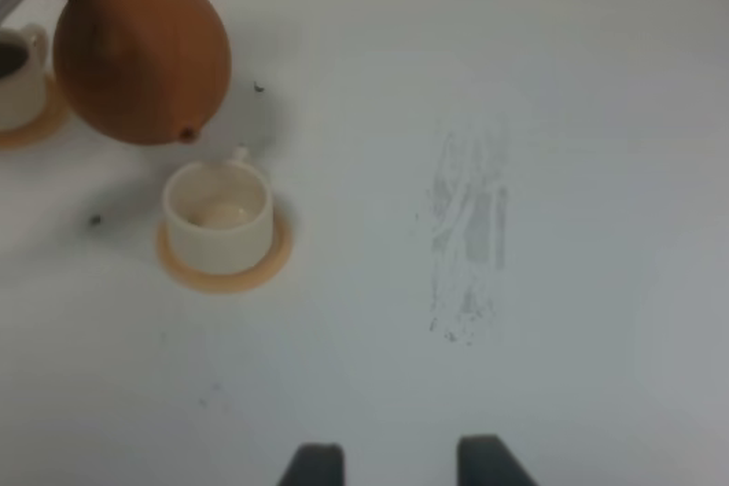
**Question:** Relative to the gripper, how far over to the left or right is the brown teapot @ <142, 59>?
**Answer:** Left 9.8 cm.

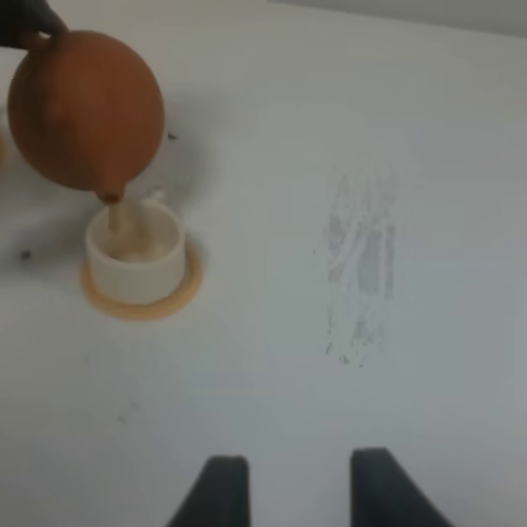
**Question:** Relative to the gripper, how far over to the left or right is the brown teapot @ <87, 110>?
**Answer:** Left 8.3 cm.

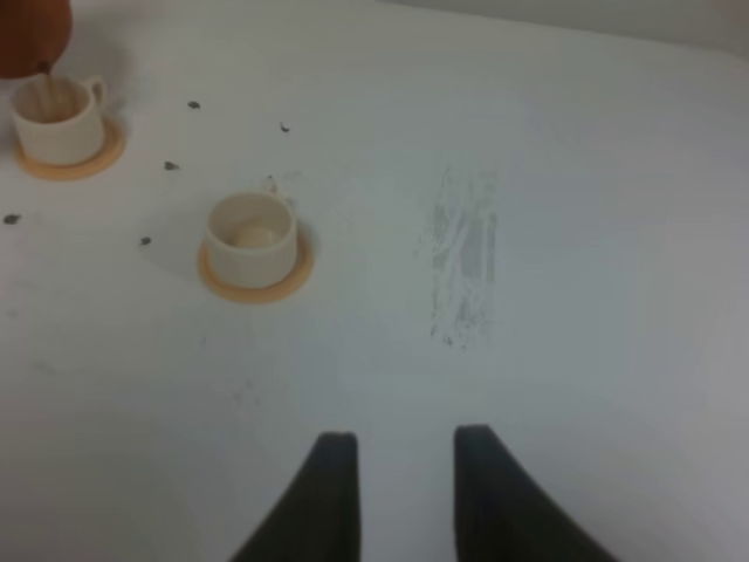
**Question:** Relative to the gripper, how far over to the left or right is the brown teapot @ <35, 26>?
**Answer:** Left 20.4 cm.

